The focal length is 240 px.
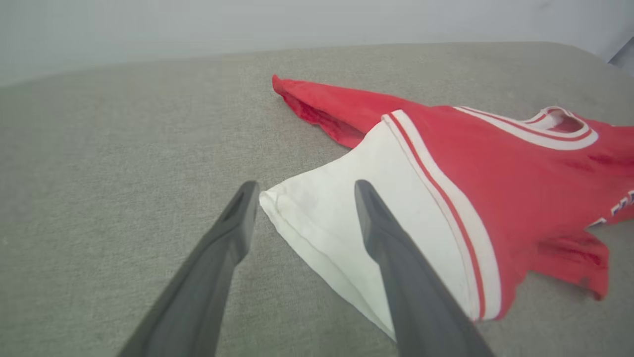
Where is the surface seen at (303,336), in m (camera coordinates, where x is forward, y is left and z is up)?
(0.136, 0.006, -0.095)

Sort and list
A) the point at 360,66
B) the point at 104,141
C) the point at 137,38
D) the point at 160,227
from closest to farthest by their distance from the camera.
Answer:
the point at 160,227, the point at 104,141, the point at 360,66, the point at 137,38

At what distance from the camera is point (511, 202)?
159mm

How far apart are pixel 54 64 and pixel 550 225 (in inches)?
28.94

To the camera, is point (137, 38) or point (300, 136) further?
point (137, 38)

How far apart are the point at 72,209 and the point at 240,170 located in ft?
0.42

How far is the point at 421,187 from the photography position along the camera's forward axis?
0.547ft

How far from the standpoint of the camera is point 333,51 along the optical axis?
1.135 feet

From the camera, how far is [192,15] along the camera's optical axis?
0.42 metres

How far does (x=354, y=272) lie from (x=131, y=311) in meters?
0.14

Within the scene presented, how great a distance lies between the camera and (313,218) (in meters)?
0.17

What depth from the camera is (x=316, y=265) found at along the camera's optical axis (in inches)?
6.17

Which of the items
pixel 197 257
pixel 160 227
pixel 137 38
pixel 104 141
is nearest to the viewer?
pixel 197 257

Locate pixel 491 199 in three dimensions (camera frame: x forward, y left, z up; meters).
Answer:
(0.159, -0.118, -0.019)

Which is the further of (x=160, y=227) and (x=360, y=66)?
(x=360, y=66)

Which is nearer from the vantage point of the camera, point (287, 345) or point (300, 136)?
point (287, 345)

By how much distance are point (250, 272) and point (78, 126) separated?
231mm

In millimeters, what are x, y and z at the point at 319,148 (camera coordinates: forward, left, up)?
(217, -4, 20)

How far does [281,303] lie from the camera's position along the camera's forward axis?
14.4cm

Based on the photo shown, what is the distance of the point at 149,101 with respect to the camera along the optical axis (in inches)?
10.01

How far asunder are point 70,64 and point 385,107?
1.910 ft

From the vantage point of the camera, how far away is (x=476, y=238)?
0.473ft

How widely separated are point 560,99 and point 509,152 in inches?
8.37
